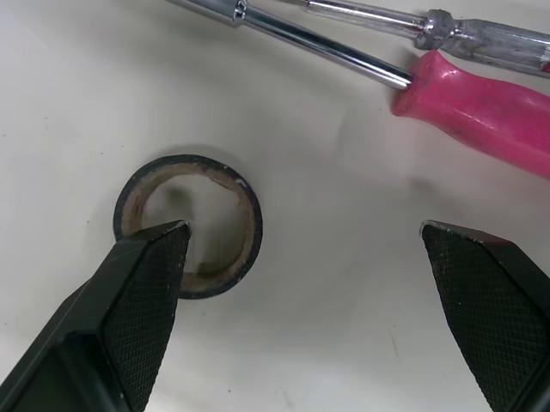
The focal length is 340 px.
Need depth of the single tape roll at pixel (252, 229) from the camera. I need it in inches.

Around 4.0 inches

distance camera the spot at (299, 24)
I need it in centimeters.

Around 10.6 centimeters

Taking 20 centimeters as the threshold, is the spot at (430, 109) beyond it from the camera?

No

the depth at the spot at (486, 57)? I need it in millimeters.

Around 109 millimeters

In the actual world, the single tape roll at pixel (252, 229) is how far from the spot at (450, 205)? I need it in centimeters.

Around 6.5 centimeters

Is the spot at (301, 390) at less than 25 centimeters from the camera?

Yes

